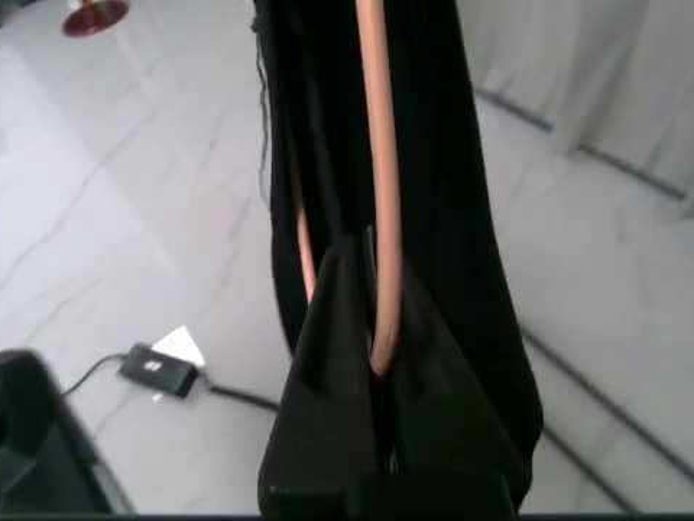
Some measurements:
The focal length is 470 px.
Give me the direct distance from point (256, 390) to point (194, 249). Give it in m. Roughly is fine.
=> My estimate is 0.55 m.
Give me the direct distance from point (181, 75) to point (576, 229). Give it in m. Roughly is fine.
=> My estimate is 1.77 m.
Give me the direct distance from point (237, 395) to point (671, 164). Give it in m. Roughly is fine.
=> My estimate is 1.32 m.
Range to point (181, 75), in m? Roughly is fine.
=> Maybe 2.11 m.
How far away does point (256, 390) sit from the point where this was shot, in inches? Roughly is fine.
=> Somewhere near 47 in.
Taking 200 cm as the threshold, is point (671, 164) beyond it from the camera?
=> nope
